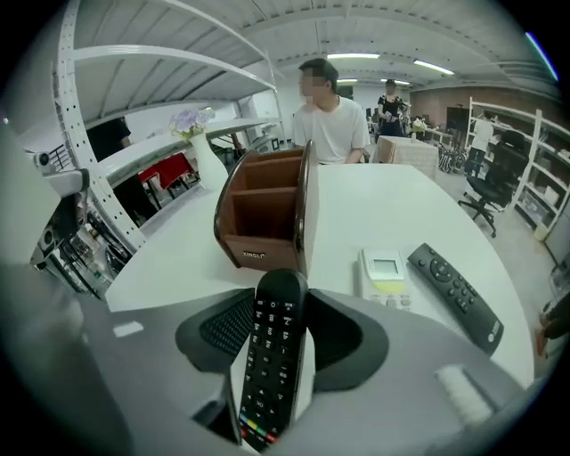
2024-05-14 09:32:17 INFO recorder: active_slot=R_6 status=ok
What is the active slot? The active slot is R_6.
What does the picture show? A wrist-camera view shows a gripper with a black remote, a brown organizer and more remotes on a white table, with people and shelves behind.
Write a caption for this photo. A gripper holds a black remote over a white table in a workshop.
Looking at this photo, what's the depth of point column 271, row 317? The camera is 8.4cm from point column 271, row 317.
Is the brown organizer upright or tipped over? The brown organizer is standing upright.
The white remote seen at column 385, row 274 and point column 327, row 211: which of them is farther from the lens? Point column 327, row 211 is more distant.
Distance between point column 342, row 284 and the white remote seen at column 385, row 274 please ~4.7cm
